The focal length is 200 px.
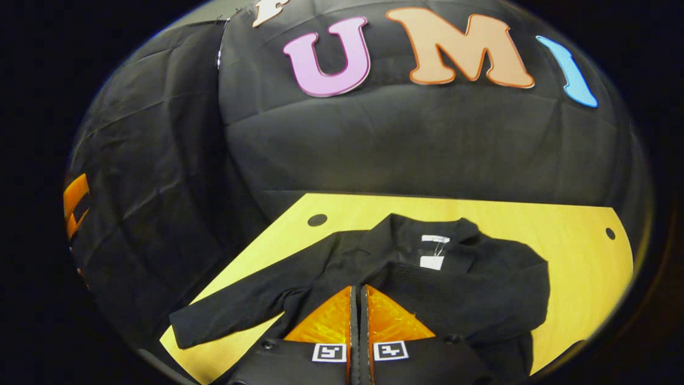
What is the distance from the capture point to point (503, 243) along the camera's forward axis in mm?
259

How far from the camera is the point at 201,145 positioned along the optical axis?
0.735m

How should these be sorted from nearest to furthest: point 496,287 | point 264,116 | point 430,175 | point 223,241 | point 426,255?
point 496,287 → point 426,255 → point 430,175 → point 264,116 → point 223,241

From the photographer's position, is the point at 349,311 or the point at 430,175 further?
the point at 430,175

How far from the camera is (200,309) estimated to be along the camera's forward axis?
0.256 metres

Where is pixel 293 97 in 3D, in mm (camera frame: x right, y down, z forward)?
(-166, -375, 607)

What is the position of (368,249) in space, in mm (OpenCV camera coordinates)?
(51, 124, 374)

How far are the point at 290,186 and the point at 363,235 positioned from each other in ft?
1.601

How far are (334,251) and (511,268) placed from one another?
33.9 cm

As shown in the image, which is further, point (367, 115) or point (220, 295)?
point (367, 115)

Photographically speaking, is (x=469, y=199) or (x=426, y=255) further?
(x=469, y=199)

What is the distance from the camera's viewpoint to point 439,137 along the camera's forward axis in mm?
478

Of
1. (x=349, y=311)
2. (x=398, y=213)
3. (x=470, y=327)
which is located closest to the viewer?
(x=349, y=311)

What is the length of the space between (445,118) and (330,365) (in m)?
0.565

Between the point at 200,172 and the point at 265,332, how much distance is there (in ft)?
2.693

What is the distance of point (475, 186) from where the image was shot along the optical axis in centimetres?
48.3

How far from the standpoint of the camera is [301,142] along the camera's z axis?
688 mm

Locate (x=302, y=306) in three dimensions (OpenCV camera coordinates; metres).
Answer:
(-0.066, 0.201, 0.267)

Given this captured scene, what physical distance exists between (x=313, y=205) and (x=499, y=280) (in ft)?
1.774

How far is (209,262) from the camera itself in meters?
0.844

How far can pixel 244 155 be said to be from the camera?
0.852m

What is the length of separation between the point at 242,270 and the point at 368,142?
0.511 metres

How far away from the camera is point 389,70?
1.461 ft
